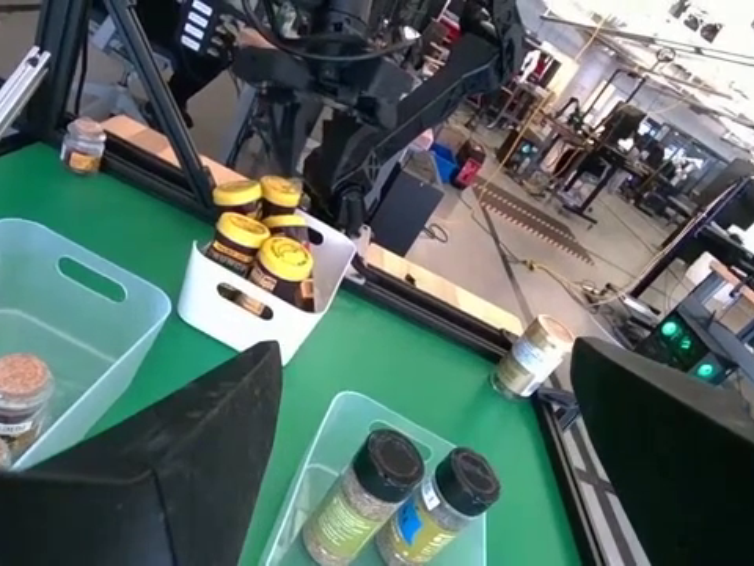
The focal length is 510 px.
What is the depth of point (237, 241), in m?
0.462
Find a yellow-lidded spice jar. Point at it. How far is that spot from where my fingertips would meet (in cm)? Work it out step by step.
Where the fingertips would meet: at (421, 369), depth ~ 10.9 cm
Yellow-lidded spice jar: at (242, 233), depth ~ 46.3 cm
Ahead = object depth - fingertip depth = 46.3 - 10.9 = 35.4 cm
Right of the fingertips ~ -12.8 cm
Down from the fingertips ~ -6.3 cm
Total distance = sqrt(ahead**2 + right**2 + down**2) = sqrt(35.4**2 + (-12.8)**2 + (-6.3)**2) = 38.2 cm
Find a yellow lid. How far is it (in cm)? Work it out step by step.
Location: (285, 257)
Edge pixels: (262, 245), (310, 272)
Apparent size = sqrt((310 - 262)**2 + (272 - 245)**2) = 55 px
Actual size ~ 5.0 cm
Distance from the camera = focal length * actual size / apparent size = 510 * 5.0 / 55 = 46.4 cm
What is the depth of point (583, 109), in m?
5.019
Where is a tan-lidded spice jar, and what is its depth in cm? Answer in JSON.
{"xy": [5, 411], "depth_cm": 29.4}
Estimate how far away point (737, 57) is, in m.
4.409
